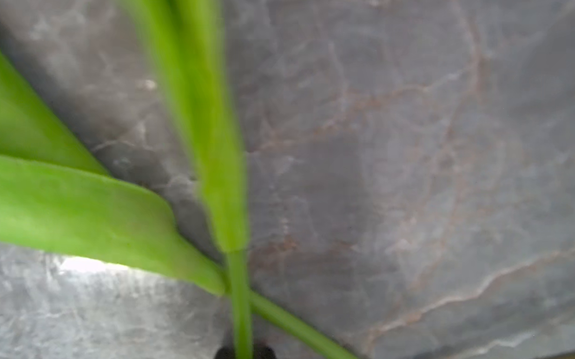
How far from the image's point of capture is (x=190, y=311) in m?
0.087

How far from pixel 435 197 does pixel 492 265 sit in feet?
0.083

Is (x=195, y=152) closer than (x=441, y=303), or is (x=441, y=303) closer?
(x=195, y=152)

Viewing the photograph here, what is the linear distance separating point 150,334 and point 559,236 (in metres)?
0.112

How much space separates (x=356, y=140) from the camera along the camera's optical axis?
0.247 feet

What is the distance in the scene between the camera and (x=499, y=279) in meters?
0.091

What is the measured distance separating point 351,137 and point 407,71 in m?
0.017

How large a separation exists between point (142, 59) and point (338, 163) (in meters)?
0.049

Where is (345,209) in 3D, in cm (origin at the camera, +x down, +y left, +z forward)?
(0.7, -1.4, 8.0)

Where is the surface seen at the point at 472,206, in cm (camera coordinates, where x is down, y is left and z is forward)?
(0.6, -4.4, 8.3)

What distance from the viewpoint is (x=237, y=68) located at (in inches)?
2.65

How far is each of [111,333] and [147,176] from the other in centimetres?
5.1

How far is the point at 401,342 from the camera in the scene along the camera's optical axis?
0.096 m

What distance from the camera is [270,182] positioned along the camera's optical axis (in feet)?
0.250

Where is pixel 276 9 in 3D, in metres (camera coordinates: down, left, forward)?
(-0.032, 0.003, 0.065)

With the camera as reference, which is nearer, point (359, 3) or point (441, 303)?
point (359, 3)

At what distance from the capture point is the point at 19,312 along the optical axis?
0.082m

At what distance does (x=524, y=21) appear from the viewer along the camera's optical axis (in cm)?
7.1

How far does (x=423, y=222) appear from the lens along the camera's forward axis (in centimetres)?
8.4

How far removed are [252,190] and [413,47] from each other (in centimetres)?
4.4

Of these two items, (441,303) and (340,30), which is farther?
(441,303)
